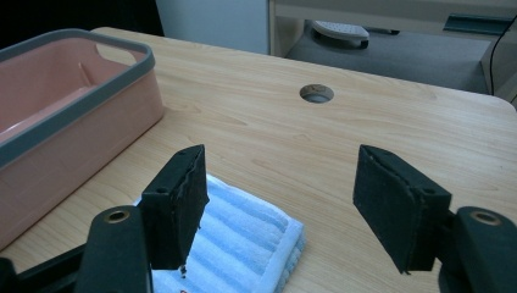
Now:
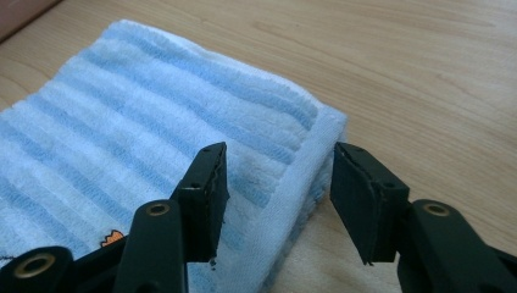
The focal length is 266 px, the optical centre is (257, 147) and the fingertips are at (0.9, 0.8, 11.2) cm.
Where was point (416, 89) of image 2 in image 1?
[347, 203]
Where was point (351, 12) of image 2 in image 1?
[311, 152]
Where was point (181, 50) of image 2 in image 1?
[213, 184]
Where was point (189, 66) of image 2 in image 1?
[218, 193]
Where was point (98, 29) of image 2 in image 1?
[157, 163]
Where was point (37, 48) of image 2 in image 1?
[119, 175]
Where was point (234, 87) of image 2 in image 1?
[244, 207]
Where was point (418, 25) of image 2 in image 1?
[349, 160]
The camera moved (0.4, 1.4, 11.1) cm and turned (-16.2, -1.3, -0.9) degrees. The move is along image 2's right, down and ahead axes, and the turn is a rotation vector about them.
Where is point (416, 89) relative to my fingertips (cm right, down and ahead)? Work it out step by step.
Match in image 1: (347, 203)
Lens distortion: small
Corrected for the turn = (347, 203) rotated by (16.2, 1.3, 0.9) degrees = (352, 129)
Disparity in x = 352 − 416 = -64 px
Pixels from centre = 352 − 257 = 95 px
Depth = (focal length × move right − pixels from centre × move ahead) ÷ disparity = (266 × 0.4 − 95 × 11.1) ÷ (-64) = (106.4 − 1054.5) ÷ (-64) = -948.1 ÷ (-64) = 14.8 cm
Right of the camera ≈ 9.0 cm
Down from the camera ≈ -3.2 cm
Offset = (right, down, depth) − fingertips = (9.0, -3.2, 14.8) − (0.9, 0.8, 11.2) = (8.1, -4.0, 3.6) cm
Between the fingers? no
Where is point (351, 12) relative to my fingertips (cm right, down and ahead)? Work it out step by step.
Match in image 1: (311, 152)
Lens distortion: small
Corrected for the turn = (311, 152) rotated by (16.2, 1.3, 0.9) degrees = (320, 76)
Disparity in y = 76 − 12 = 64 px
Pixels from centre = 76 − 147 = -71 px
Depth = (focal length × move down − pixels from centre × move ahead) ÷ disparity = (266 × 1.4 − (-71) × 11.1) ÷ 64 = (372.4 − (-788.1)) ÷ 64 = 1160.5 ÷ 64 = 18.1 cm
Right of the camera = (x − centre x) × depth ÷ focal length = (351 − 257) × 18.1 ÷ 266 = 6.4 cm
Down from the camera = (y − centre y) × depth ÷ focal length = (12 − 147) × 18.1 ÷ 266 = -9.2 cm
Offset = (right, down, depth) − fingertips = (6.4, -9.2, 18.1) − (0.9, 0.8, 11.2) = (5.5, -10.0, 6.9) cm
Between the fingers? no
